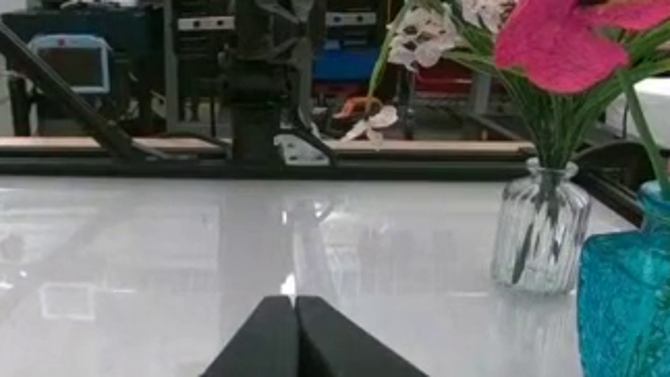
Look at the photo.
The spot at (235, 206) is how far from the camera?
About 0.67 metres

What's the distance between the spot at (656, 353) and the spot at (438, 365)?
About 0.12 metres

Which is the more distant of the spot at (656, 353) and the spot at (110, 259)?
The spot at (110, 259)

The spot at (459, 336): more than 0.2 metres from the lens or not?
Yes

From the camera, how far is the spot at (596, 170)?
About 0.79 metres

Could you estimate how far the spot at (142, 88) is from the camera?
About 2.82 metres

Estimate the real-world distance between the spot at (596, 170) and the spot at (235, 206).
About 0.41 metres

What's the range from the camera to the spot at (438, 365)?
About 0.42 metres

